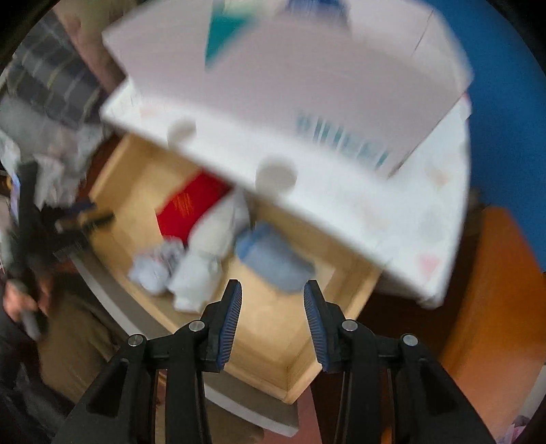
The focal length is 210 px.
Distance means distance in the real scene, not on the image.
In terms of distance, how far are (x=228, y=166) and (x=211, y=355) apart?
12.5 cm

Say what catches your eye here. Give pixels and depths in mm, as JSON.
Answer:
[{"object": "drawer", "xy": [300, 362], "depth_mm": 226}]

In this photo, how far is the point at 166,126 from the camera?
158mm

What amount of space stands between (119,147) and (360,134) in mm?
325

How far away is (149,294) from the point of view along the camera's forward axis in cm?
21.7

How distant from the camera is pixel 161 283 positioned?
0.716 feet

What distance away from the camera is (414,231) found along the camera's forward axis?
130 millimetres

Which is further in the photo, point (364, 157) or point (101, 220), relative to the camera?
point (101, 220)

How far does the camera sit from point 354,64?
0.070 metres

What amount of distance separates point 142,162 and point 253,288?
27.7 cm

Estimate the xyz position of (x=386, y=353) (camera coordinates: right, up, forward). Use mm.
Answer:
(43, -47, 64)

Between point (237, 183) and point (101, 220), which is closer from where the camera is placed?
point (237, 183)

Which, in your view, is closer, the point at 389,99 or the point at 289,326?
the point at 389,99

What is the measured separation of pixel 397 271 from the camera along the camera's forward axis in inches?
5.03

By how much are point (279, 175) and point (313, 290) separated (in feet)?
0.268

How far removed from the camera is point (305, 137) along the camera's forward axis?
137mm

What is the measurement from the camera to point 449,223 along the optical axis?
0.129 m

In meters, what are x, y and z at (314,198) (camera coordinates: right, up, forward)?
(0.025, 0.024, 0.138)
